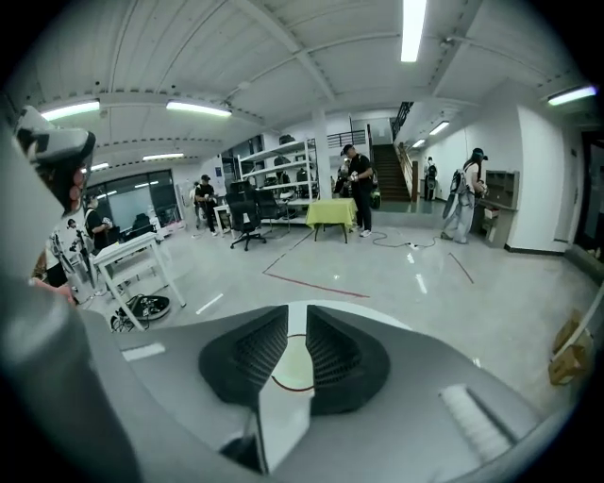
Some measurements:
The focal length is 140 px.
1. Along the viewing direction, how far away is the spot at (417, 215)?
2.52 m
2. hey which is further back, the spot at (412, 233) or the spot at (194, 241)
the spot at (194, 241)
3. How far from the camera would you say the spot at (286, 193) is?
3.45 m
